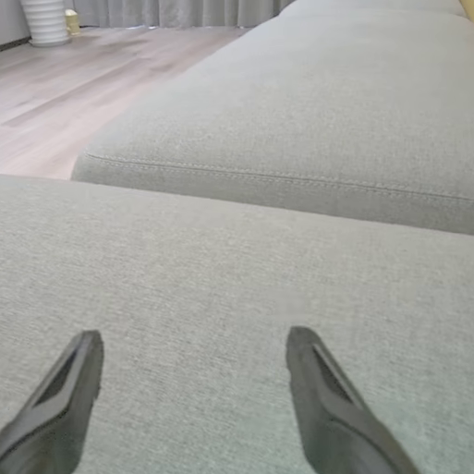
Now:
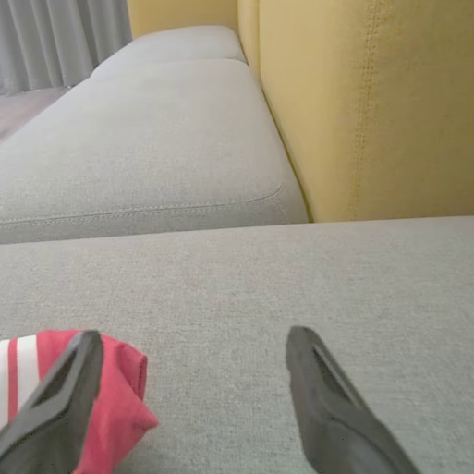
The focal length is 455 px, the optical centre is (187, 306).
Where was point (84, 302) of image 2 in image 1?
[313, 320]
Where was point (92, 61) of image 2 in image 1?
[274, 3]
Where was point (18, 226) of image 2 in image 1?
[193, 173]
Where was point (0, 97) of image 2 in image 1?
[171, 29]
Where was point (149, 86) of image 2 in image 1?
[360, 31]
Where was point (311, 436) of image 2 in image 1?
on the gripper
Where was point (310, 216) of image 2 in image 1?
out of view
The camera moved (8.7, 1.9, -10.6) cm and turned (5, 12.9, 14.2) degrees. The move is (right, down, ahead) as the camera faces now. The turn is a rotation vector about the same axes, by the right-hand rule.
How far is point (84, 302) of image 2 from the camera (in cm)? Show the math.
Match in image 1: (313, 320)
Lens distortion: small
With the camera's turn undone = (313, 320) rotated by (-5, -12.9, -14.2) degrees = (213, 340)
Parallax in x = 213 − 84 = 129 px
Pixels from centre = 213 − 187 = 26 px
Depth = (focal length × move right − pixels from centre × move ahead) ÷ parallax = (455 × 8.7 − 26 × (-10.6)) ÷ 129 = (3958.5 − (-275.6)) ÷ 129 = 4234.1 ÷ 129 = 32.8 cm
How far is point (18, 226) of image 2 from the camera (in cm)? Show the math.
Match in image 1: (193, 173)
Lens distortion: small
With the camera's turn undone = (193, 173) rotated by (-5, -12.9, -14.2) degrees = (62, 227)
Parallax in x = 62 − 18 = 44 px
Pixels from centre = 62 − 187 = -125 px
Depth = (focal length × move right − pixels from centre × move ahead) ÷ parallax = (455 × 8.7 − (-125) × (-10.6)) ÷ 44 = (3958.5 − 1325) ÷ 44 = 2633.5 ÷ 44 = 59.9 cm
